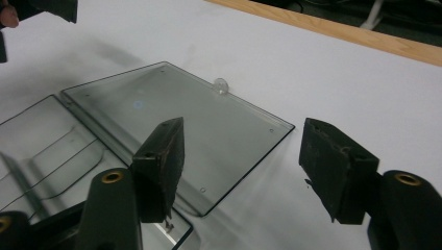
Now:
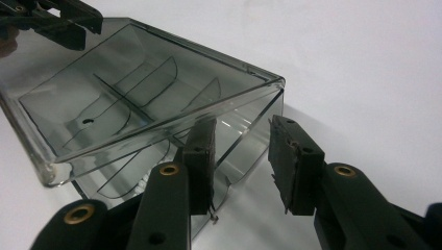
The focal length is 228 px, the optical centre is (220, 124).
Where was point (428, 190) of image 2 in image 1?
out of view
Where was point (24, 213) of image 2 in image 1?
out of view
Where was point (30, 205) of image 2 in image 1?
out of view
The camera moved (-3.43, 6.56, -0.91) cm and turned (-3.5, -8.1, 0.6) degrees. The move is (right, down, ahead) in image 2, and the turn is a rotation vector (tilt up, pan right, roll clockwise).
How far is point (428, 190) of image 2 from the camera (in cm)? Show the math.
Same point in image 1: out of view, so can't triangulate
Depth ≈ 13.0 cm
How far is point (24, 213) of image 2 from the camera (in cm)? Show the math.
Same point in image 1: out of view, so can't triangulate
Depth ≈ 17.7 cm
